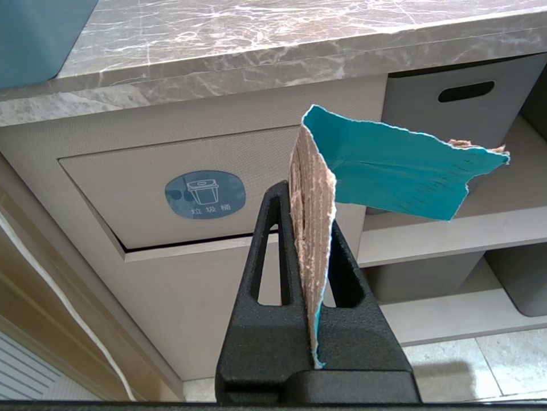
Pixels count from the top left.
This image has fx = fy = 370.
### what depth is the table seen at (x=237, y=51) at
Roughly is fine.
Its depth is about 12 inches.

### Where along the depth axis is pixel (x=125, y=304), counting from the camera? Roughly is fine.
25 inches.

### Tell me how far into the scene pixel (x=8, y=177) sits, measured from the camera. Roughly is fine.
Roughly 16 inches from the viewpoint.

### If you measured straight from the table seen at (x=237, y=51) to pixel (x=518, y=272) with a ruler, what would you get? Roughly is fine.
It comes to 38 inches.

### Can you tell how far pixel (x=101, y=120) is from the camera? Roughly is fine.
Somewhere near 14 inches.

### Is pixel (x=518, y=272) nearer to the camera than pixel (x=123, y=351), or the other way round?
Pretty sure it's pixel (x=123, y=351).

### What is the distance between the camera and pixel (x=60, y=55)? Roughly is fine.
Estimated at 12 inches.

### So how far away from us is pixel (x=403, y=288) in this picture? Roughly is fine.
Pixel (x=403, y=288) sits about 39 inches away.

